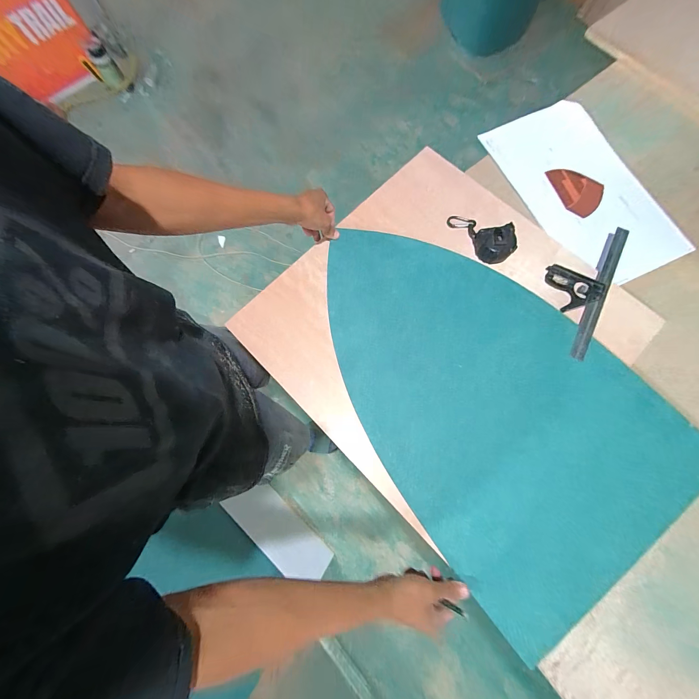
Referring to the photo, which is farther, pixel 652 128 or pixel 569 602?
pixel 652 128

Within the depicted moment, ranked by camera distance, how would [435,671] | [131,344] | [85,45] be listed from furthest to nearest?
[85,45]
[435,671]
[131,344]

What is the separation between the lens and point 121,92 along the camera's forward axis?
1.837m

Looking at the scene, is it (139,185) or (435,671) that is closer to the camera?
(139,185)

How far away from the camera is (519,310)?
21.76 inches

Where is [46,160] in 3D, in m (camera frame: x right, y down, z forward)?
(-0.251, -0.157, 0.243)

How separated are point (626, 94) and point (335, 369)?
0.904 meters

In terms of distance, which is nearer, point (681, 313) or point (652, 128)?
point (681, 313)

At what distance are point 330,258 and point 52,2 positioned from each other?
2.475 m

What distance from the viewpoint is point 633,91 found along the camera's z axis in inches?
26.06

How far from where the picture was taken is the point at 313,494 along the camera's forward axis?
4.093ft

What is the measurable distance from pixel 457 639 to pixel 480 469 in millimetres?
1169

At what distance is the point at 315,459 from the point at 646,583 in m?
1.030

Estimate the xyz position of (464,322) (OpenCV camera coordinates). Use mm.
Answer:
(218, -51, 556)

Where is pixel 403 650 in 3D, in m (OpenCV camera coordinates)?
(0.204, 1.134, 1.105)

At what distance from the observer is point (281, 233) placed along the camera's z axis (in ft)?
5.103

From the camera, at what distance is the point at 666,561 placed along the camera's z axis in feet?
1.574

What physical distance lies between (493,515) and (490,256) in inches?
18.28

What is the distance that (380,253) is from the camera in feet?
1.969

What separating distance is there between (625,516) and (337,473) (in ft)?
3.214

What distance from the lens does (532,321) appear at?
54.7 cm

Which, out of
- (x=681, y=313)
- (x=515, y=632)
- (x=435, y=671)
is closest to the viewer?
(x=515, y=632)

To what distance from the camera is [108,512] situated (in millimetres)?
214
